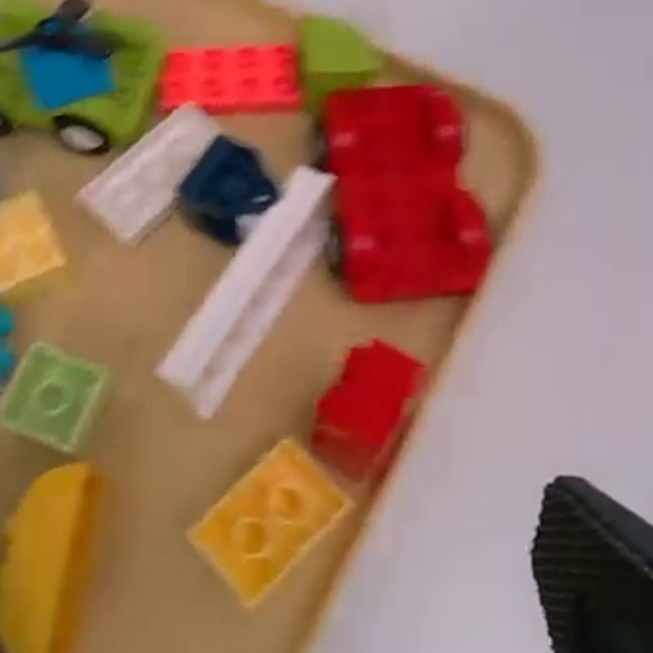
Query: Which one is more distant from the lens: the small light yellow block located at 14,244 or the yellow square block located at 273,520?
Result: the small light yellow block
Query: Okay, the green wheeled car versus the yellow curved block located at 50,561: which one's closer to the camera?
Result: the yellow curved block
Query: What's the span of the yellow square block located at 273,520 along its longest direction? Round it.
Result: 2 inches
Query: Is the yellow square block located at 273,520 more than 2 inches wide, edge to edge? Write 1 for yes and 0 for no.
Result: 0
